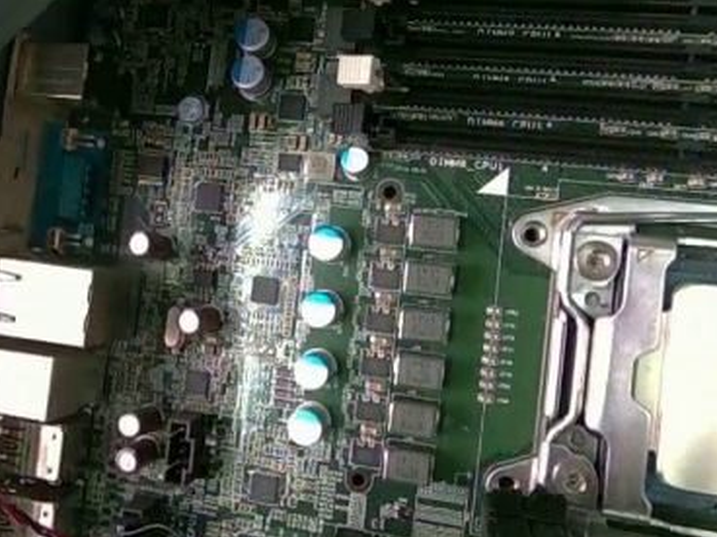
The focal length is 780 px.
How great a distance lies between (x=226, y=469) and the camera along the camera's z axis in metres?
0.18

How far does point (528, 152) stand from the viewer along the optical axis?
175mm

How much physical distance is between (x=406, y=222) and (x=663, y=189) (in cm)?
5.4

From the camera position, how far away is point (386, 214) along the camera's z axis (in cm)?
17.9

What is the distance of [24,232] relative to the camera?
0.17 meters

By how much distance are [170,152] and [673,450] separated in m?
0.13

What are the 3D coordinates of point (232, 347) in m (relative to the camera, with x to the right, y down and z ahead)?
(-0.030, 0.019, 0.183)

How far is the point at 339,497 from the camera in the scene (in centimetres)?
18.0

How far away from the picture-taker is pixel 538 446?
0.566ft

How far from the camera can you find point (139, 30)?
0.610ft

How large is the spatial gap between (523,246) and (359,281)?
37 mm

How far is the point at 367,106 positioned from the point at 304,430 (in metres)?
0.07

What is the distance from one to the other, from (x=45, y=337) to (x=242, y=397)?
0.160 ft

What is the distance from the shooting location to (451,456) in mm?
177

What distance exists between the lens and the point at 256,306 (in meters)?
0.18

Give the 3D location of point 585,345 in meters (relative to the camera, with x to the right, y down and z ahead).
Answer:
(0.047, 0.016, 0.170)

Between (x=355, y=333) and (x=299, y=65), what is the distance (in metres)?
0.06

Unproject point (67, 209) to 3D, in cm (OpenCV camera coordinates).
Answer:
(-7.1, -1.4, 18.1)
